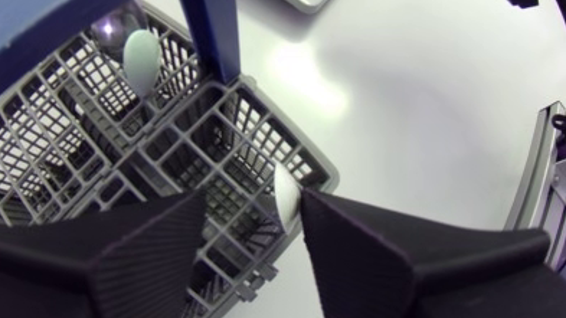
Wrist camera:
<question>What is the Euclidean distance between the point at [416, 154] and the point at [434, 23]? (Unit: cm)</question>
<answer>~16 centimeters</answer>
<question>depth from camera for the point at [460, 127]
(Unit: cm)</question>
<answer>~30 centimeters</answer>
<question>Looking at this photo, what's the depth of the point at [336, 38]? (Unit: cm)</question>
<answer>~30 centimeters</answer>
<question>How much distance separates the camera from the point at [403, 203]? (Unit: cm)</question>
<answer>~27 centimeters</answer>
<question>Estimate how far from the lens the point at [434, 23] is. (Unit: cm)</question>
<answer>~33 centimeters</answer>
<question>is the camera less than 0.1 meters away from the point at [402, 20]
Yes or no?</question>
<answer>no</answer>
